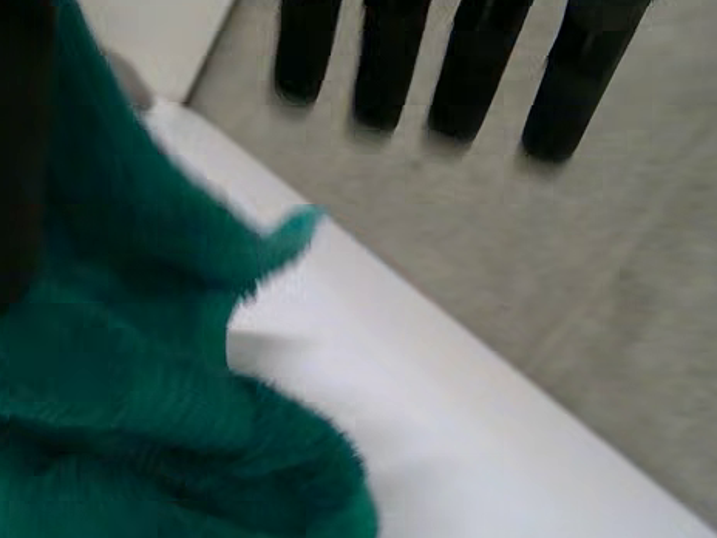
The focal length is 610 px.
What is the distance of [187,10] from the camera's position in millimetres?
740

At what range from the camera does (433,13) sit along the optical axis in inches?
24.72

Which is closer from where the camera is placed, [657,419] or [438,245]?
[657,419]

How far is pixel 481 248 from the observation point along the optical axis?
0.582 m

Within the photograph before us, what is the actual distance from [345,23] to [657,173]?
0.371m

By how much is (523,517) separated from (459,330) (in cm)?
27.5

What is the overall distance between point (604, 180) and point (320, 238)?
25.0 cm

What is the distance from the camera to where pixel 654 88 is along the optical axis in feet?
1.693

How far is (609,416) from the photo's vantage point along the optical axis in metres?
0.510

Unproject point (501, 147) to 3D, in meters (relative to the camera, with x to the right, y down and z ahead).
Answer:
(0.132, -0.113, 0.581)

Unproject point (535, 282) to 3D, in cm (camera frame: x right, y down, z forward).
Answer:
(15.5, 1.2, 55.3)

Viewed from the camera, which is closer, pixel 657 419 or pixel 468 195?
pixel 657 419

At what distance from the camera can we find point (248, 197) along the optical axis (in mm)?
554

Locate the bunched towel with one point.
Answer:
(45, 419)

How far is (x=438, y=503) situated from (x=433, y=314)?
0.308 meters

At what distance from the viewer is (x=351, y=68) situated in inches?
26.84

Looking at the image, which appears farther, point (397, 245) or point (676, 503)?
point (397, 245)

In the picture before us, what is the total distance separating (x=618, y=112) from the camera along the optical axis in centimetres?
52.9
